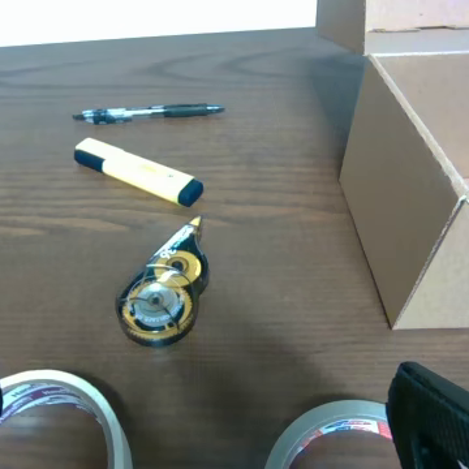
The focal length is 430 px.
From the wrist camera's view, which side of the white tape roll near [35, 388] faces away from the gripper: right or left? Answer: left
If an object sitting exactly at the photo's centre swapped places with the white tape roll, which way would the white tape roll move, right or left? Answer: right
